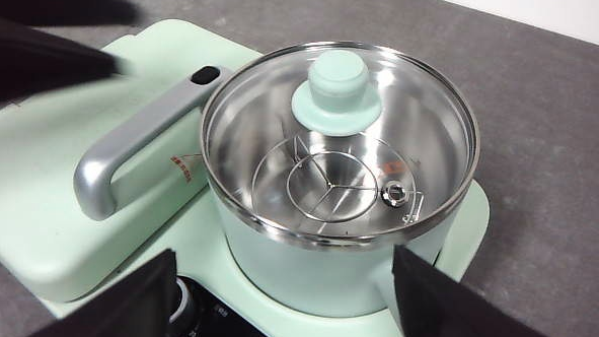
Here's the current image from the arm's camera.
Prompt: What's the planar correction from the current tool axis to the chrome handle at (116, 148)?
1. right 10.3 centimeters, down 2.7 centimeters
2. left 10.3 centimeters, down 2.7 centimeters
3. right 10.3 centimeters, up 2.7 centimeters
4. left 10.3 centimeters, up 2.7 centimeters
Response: 2.

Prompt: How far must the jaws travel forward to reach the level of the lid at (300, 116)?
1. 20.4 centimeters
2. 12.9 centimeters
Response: 2.

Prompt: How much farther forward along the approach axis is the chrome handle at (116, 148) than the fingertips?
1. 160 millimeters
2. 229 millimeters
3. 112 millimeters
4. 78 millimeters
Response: 1.

